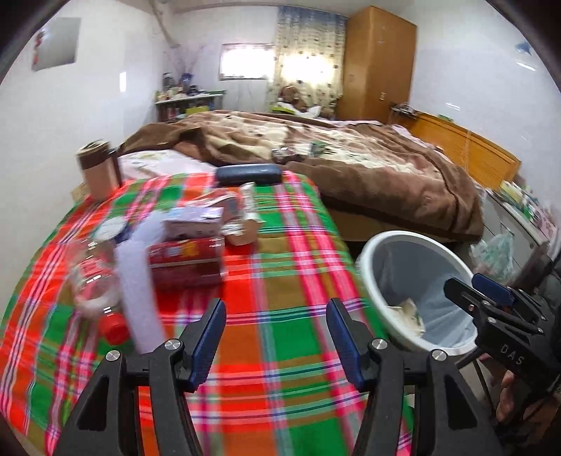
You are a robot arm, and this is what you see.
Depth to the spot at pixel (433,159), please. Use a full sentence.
The camera sees the spot at pixel (433,159) at a depth of 35.0 inches.

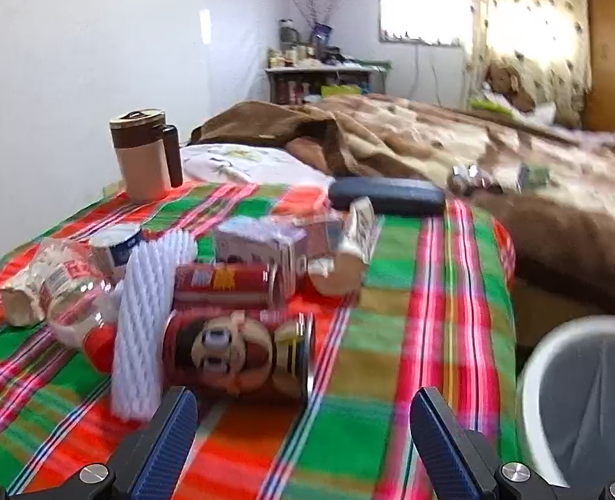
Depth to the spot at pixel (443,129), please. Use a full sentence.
The camera sees the spot at pixel (443,129) at a depth of 50.8 inches.

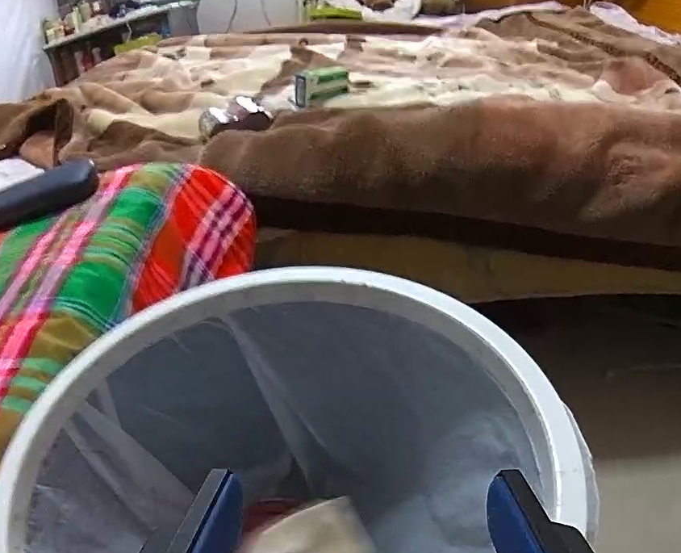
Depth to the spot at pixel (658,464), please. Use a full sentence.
The camera sees the spot at pixel (658,464) at a depth of 25.7 inches.

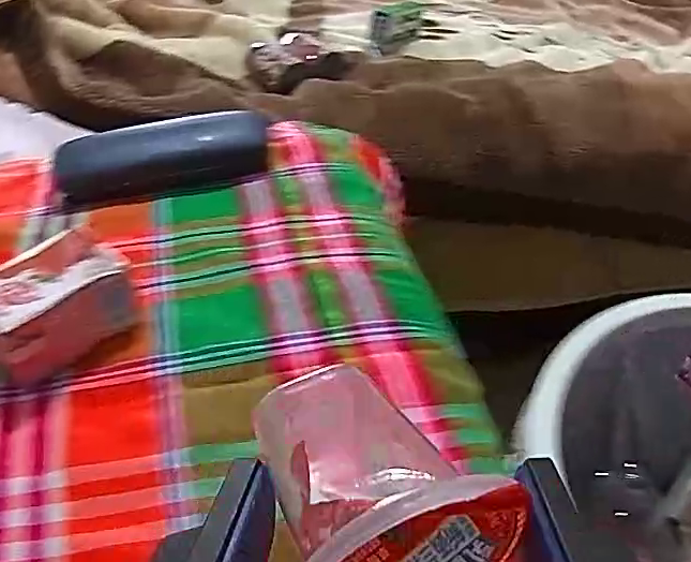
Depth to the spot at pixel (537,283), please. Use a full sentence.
The camera sees the spot at pixel (537,283) at a depth of 28.6 inches.

